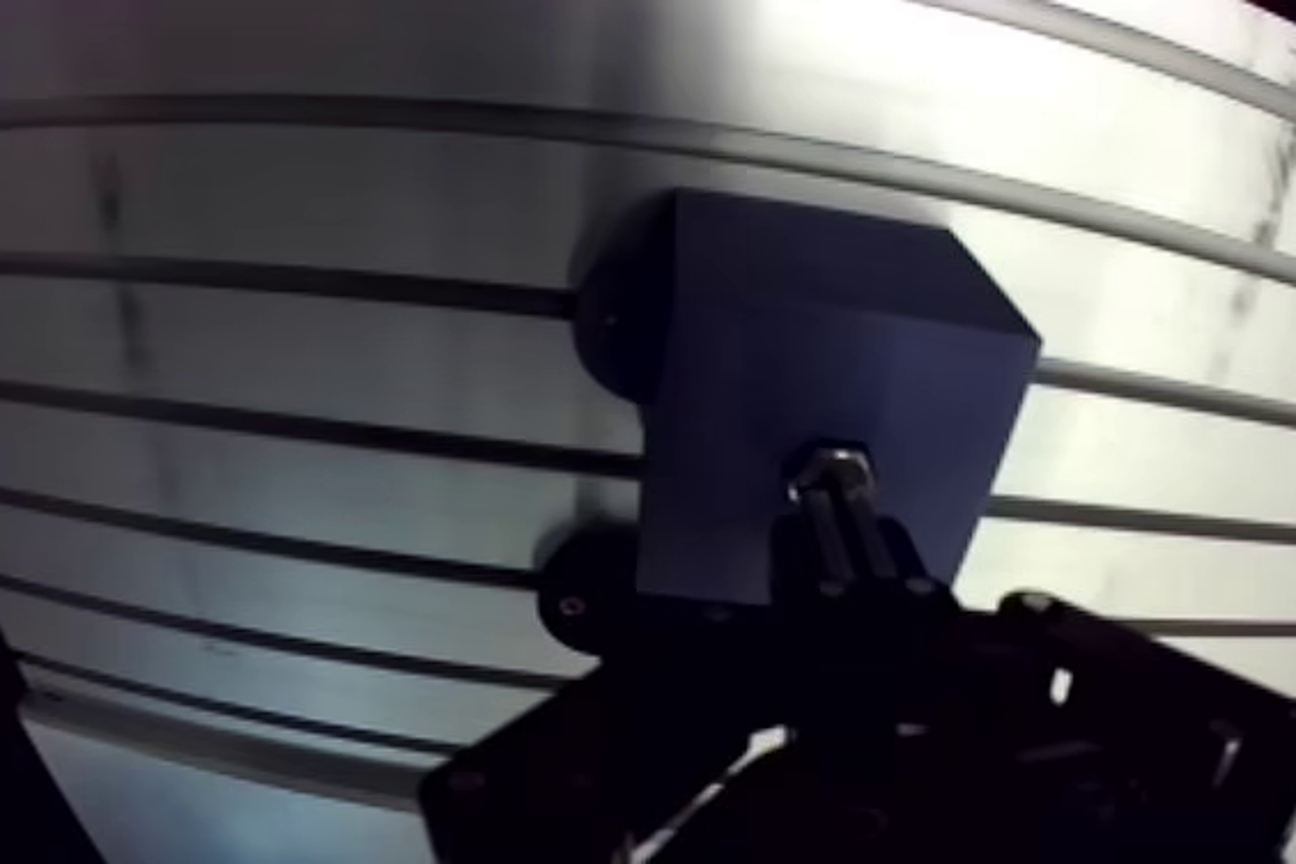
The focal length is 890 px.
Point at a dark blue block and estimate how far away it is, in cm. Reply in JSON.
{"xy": [851, 336], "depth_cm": 16.5}
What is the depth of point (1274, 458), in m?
0.263
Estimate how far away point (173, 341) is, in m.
0.240
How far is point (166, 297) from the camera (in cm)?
23.3
